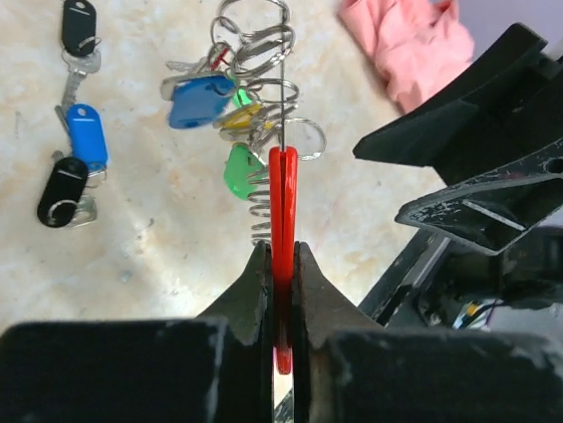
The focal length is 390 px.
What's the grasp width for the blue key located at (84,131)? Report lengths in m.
0.020 m
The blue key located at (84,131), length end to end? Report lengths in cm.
4.9 cm
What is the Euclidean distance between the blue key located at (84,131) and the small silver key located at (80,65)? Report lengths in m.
0.051 m
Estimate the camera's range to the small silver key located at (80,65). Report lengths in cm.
28.1 cm
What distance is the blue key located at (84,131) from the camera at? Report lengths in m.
0.271 m
